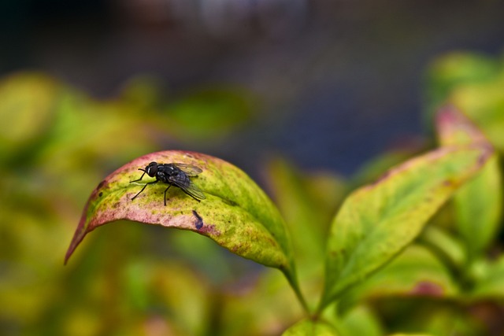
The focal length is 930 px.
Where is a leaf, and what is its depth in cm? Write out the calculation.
Position in the image: (205, 218)
Edge pixels: (95, 190), (284, 226)
Apparent span = √((284 - 95)² + (226 - 190)²) = 192 px
Real span ≈ 2.1 cm
Distance = focal length × real span / apparent span = 930 × 2.1 / 192 = 10.2 cm
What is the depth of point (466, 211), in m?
0.14
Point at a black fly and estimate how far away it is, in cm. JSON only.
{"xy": [173, 178], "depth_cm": 10.5}
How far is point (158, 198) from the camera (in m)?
0.10
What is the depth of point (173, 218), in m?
0.10
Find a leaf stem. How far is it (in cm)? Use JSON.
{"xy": [296, 289], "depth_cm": 11.1}
